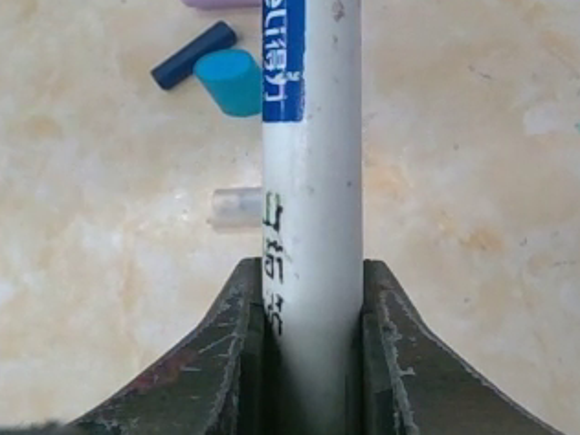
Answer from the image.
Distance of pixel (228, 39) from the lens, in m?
approximately 0.358 m
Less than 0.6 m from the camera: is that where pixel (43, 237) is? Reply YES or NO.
YES
